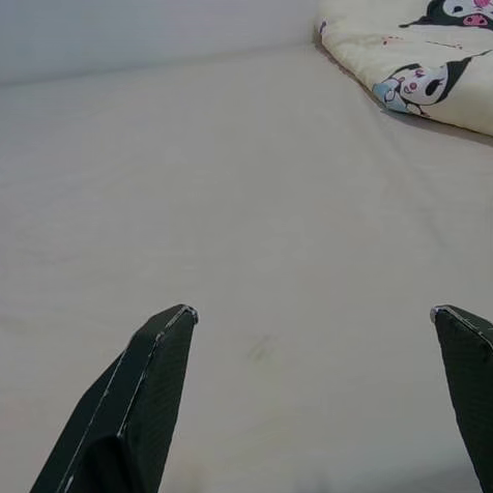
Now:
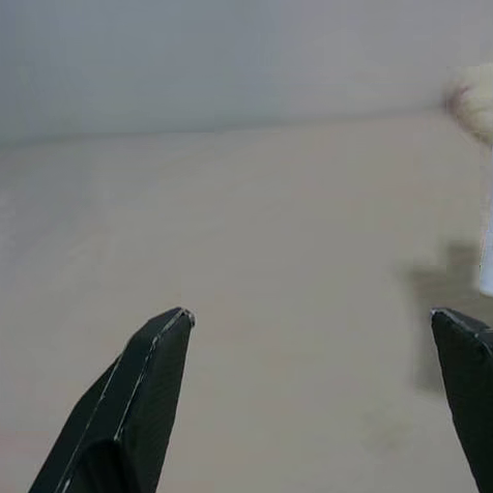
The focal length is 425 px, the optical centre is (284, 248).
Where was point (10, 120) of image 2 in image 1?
out of view
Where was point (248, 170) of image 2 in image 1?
[110, 120]
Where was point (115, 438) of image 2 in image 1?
on the gripper
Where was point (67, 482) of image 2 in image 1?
on the gripper
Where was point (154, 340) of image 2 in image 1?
on the gripper
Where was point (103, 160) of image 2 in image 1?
out of view
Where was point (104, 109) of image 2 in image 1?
out of view
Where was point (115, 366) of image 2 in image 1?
on the gripper
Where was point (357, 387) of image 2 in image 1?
[230, 310]
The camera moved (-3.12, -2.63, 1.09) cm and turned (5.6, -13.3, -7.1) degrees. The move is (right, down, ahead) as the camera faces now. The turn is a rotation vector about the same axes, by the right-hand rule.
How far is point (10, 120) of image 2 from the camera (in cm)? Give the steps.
Match in image 1: out of view, so can't triangulate
Depth by eye: about 94.1 cm
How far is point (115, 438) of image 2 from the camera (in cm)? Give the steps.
Match in image 1: it moves with the camera, so can't triangulate
Depth by eye: about 6.5 cm
